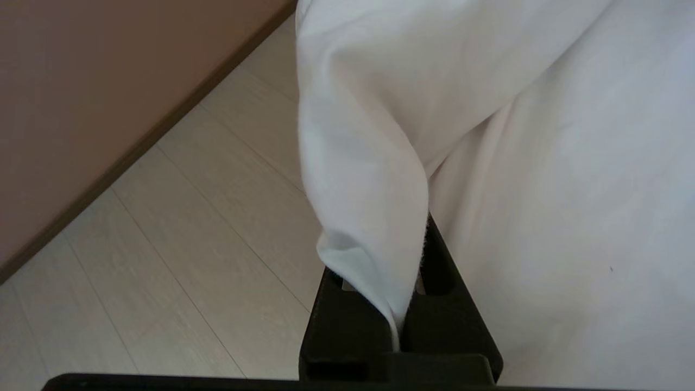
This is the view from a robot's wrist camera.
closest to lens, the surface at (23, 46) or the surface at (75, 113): The surface at (23, 46).
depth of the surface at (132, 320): 0.959 m.
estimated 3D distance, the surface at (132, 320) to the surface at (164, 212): 0.307 m.
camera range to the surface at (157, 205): 1.067 m.
